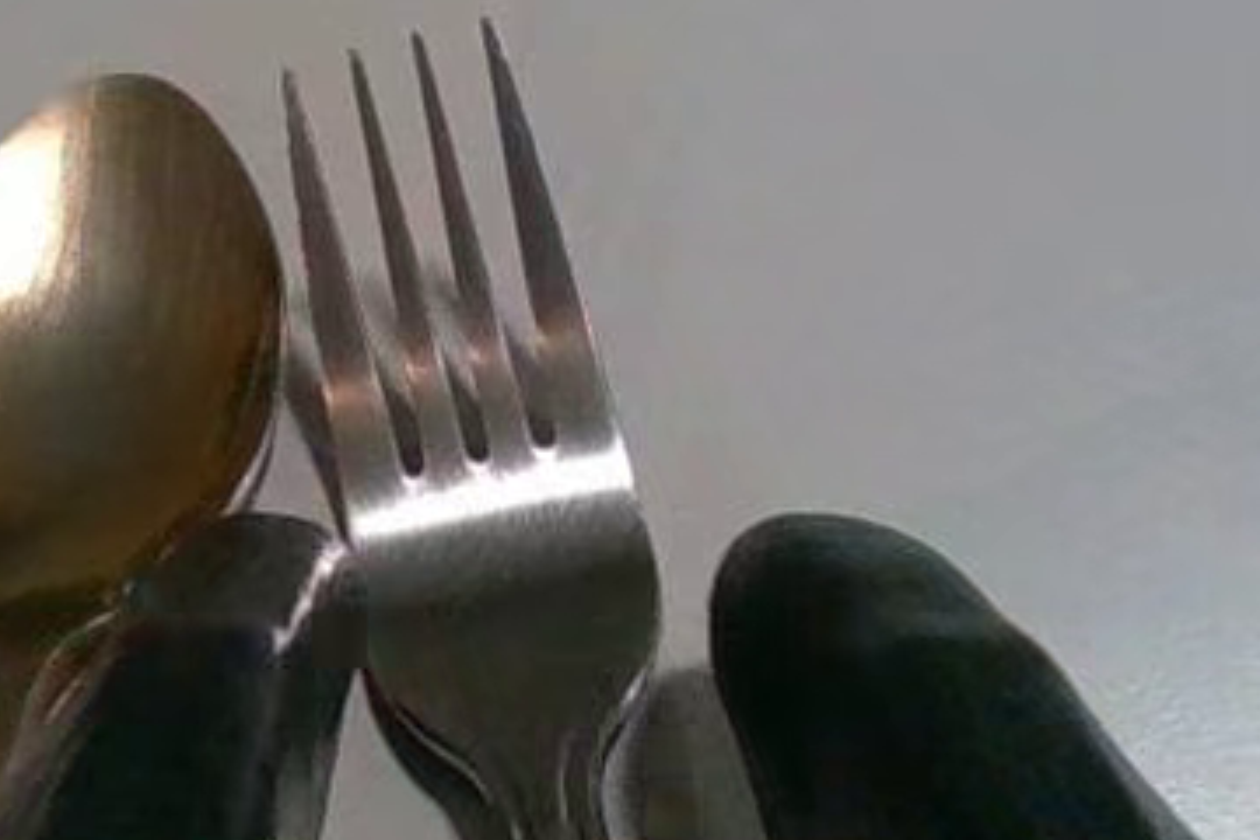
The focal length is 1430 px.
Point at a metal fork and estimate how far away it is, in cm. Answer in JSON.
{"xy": [488, 512], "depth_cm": 11.7}
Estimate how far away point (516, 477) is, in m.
0.118
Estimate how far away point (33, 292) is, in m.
0.128
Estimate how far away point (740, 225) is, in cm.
13.8
